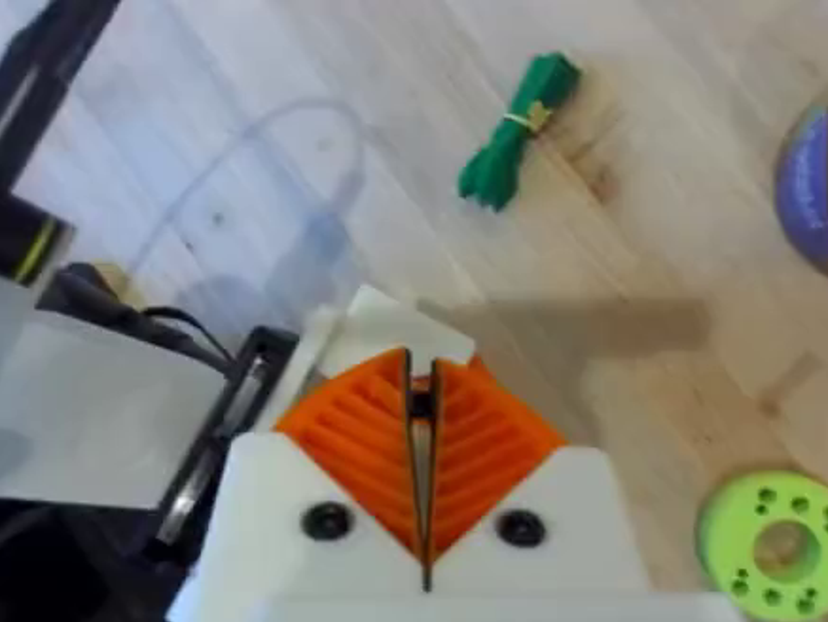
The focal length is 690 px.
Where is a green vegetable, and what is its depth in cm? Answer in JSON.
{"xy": [520, 131], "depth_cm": 41.4}
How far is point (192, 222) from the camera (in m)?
0.459
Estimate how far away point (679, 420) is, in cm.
42.7
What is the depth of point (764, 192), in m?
0.419
